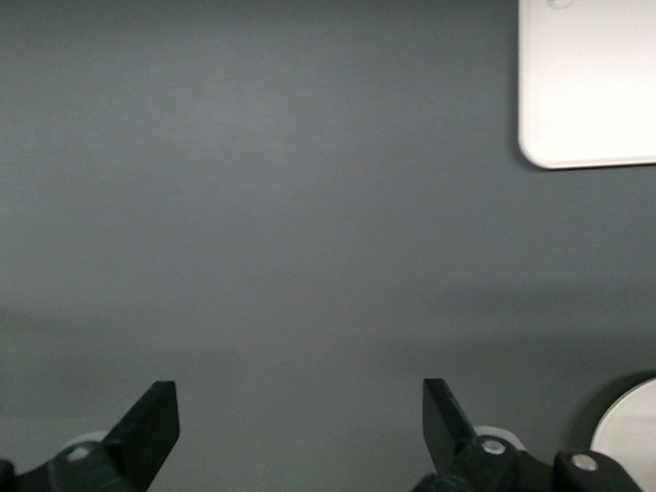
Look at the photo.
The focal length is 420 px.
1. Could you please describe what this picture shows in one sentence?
A plain grey surface is seen from above, with two gripper fingers reaching in from the bottom edge and two pale objects partly in view on the right.
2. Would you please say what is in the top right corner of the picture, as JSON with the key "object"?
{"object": "pale, smooth item with a rounded corner, partly out of view"}
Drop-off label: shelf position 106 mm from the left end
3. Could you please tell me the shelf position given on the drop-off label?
106 mm
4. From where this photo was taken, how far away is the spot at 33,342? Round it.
Maybe 0.55 m.
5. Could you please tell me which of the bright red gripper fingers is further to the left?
The gripper fingers are black, not red.
